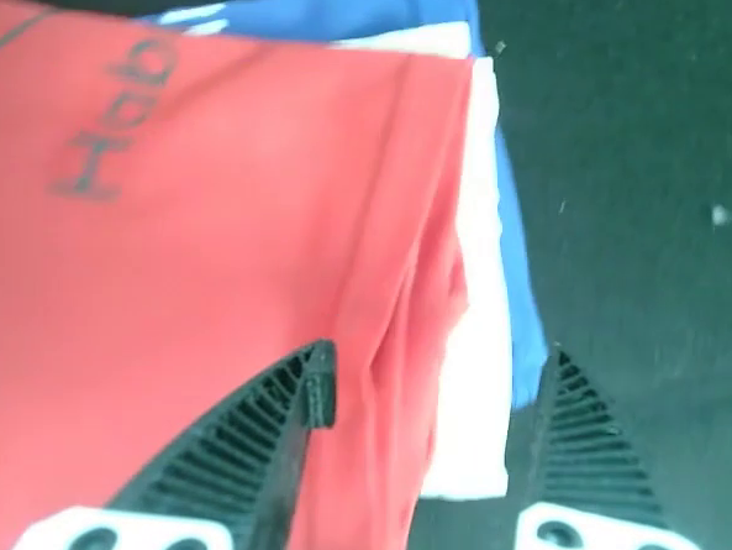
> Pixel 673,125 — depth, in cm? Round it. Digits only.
24
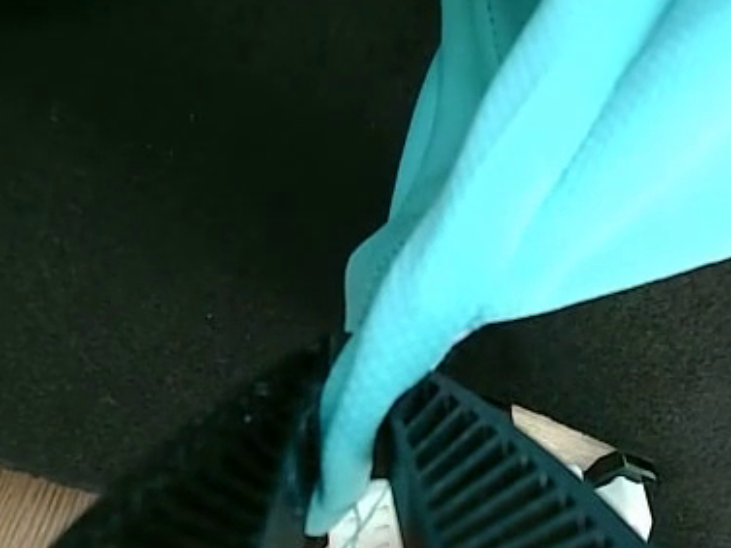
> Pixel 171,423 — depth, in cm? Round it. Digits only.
26
